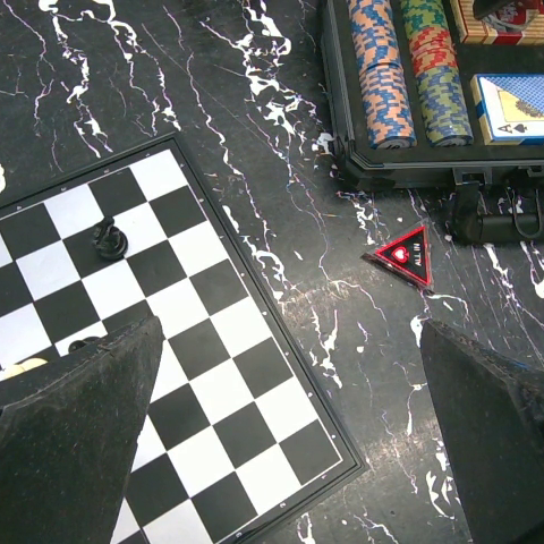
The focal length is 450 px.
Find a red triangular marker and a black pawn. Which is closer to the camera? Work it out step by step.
Red triangular marker: at (404, 255), depth ≈ 39.4 cm
Black pawn: at (109, 240), depth ≈ 32.3 cm
Comparison: 32.3 < 39.4
Closer to the camera: black pawn
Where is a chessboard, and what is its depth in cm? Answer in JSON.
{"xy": [243, 442], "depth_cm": 32.2}
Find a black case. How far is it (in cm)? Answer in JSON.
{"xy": [477, 170], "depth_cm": 37.6}
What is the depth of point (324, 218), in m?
0.40
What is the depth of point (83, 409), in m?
0.09
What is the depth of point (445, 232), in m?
0.41
